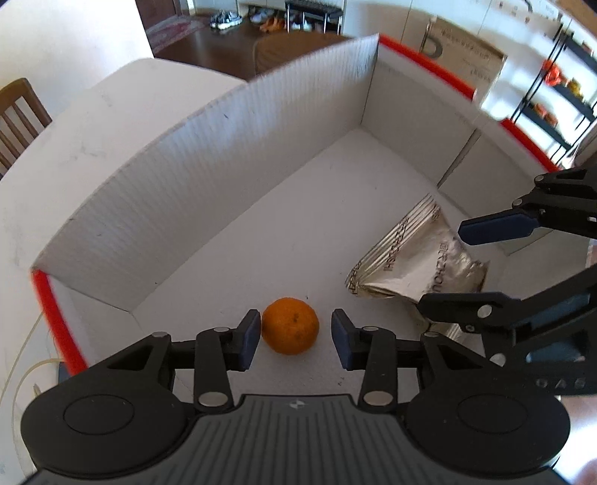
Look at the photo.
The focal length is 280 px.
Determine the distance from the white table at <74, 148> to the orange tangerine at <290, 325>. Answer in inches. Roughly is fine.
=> I get 13 inches.
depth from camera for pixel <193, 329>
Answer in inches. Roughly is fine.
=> 7 inches or so.
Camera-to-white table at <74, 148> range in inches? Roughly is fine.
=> Estimated at 10 inches.
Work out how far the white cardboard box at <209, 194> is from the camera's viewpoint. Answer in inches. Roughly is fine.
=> 7 inches or so.
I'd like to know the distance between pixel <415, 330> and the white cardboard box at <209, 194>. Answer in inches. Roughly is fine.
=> Around 7 inches.
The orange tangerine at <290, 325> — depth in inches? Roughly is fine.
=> It's roughly 5 inches from the lens.
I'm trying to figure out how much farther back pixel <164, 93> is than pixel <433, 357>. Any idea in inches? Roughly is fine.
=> Just about 8 inches.
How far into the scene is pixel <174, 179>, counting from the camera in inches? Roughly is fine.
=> The depth is 6 inches.
